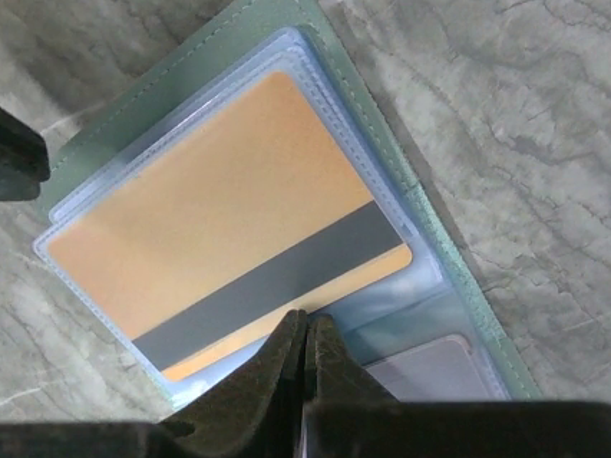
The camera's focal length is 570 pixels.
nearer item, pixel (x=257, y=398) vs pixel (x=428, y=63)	pixel (x=257, y=398)
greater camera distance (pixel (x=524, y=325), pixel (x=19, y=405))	pixel (x=19, y=405)
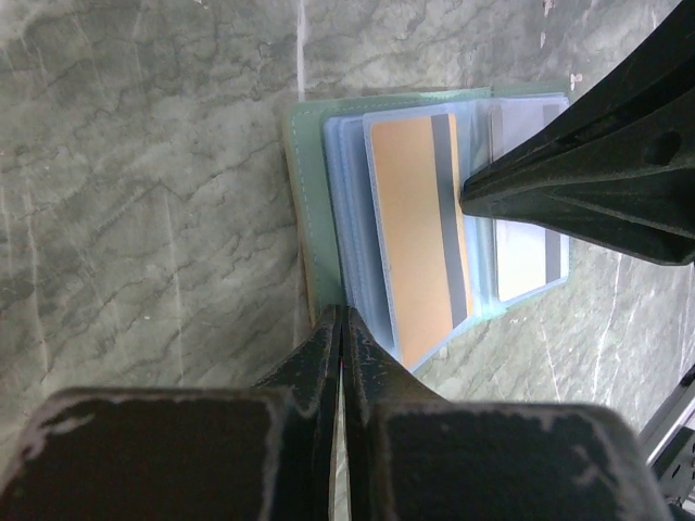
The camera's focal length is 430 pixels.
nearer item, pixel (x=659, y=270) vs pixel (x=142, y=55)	pixel (x=142, y=55)
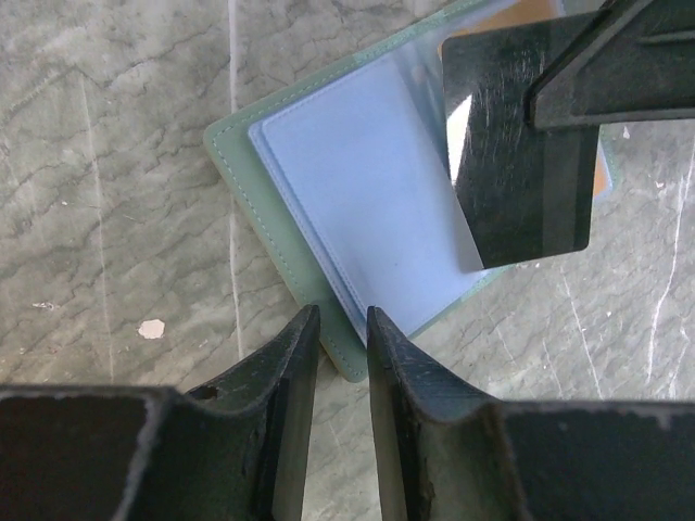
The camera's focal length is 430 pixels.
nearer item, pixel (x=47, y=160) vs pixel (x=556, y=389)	pixel (x=47, y=160)
